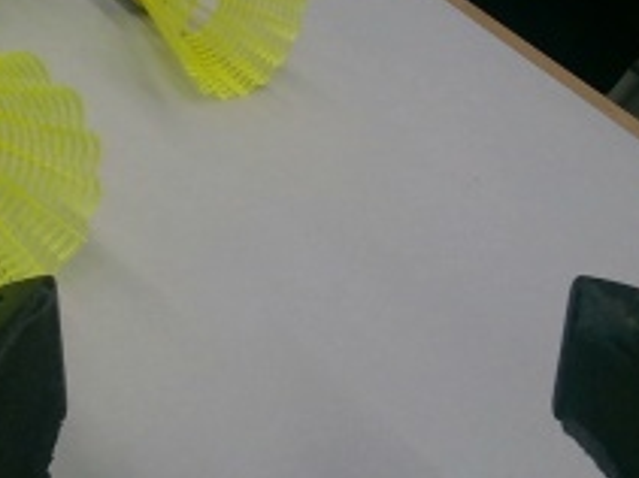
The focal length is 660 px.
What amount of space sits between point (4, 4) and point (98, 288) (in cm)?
13.7

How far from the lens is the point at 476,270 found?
0.788ft

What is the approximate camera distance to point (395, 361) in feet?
0.62

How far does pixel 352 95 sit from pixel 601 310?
21.8cm

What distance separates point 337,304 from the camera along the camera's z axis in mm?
197

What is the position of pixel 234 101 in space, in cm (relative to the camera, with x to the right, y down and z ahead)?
(-3.3, -5.2, 25.2)

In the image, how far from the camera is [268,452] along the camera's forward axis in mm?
152

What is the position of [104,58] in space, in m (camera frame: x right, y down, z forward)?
(-0.079, -0.066, 0.237)

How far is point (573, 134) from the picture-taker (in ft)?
1.21

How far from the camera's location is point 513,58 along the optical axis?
1.368ft

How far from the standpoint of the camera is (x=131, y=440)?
13.9cm

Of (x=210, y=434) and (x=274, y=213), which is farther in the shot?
(x=274, y=213)

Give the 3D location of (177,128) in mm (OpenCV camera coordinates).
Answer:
(-49, -38, 224)

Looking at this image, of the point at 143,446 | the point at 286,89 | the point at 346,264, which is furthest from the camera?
the point at 286,89

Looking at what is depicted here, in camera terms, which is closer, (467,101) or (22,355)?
(22,355)

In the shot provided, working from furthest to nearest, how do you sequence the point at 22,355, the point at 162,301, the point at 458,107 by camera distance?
the point at 458,107
the point at 162,301
the point at 22,355

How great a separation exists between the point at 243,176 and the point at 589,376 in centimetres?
14.8

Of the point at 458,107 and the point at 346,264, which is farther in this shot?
the point at 458,107

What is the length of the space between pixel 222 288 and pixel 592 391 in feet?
0.36

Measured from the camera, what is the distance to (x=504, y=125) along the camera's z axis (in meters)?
0.34

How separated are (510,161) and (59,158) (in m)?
0.22

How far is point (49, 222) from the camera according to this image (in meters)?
0.15

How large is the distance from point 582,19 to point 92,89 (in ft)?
5.36
